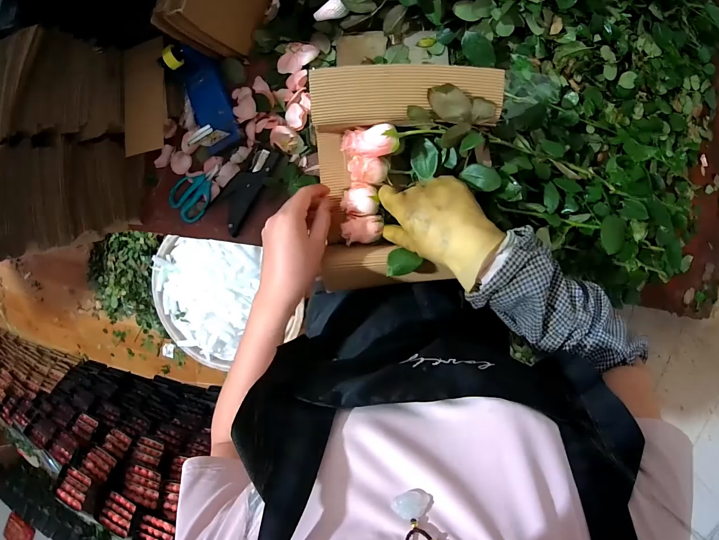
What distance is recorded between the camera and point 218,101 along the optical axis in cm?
49.9

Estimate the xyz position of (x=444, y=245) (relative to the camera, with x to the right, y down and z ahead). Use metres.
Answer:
(0.084, -0.025, 0.344)

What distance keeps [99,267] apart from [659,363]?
239.7cm

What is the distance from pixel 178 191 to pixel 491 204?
1.679ft

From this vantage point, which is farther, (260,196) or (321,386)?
(260,196)

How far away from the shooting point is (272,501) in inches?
6.82

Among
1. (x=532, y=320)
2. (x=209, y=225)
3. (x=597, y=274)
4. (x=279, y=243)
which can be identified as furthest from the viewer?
(x=209, y=225)

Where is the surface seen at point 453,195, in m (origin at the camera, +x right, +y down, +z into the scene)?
(0.095, -0.077, 0.349)

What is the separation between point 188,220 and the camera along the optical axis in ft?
1.894

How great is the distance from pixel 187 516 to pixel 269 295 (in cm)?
23.3

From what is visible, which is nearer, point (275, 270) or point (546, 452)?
point (546, 452)

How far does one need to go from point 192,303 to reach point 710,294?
1618mm

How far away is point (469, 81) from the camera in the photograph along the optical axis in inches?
13.00

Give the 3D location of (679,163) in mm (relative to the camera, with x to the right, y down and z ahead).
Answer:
(619, -221, 461)

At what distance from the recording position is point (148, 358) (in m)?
1.661

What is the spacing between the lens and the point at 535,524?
0.150m

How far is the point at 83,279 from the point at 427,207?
2.024m

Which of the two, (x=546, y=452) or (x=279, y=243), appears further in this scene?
(x=279, y=243)

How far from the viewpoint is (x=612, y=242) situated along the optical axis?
1.412 feet

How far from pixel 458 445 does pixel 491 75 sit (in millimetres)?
359

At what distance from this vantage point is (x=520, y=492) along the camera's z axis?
0.170 meters

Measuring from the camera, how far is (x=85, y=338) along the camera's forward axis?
63.60 inches

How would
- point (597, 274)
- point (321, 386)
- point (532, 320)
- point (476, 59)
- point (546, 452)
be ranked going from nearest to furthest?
point (546, 452) → point (321, 386) → point (532, 320) → point (476, 59) → point (597, 274)
